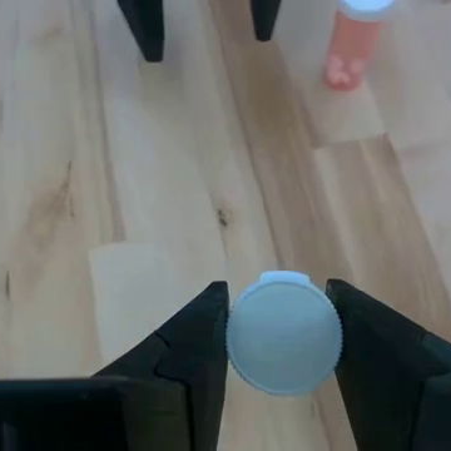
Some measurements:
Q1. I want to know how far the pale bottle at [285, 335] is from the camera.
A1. 0.091 m, roughly.

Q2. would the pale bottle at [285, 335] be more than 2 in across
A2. No

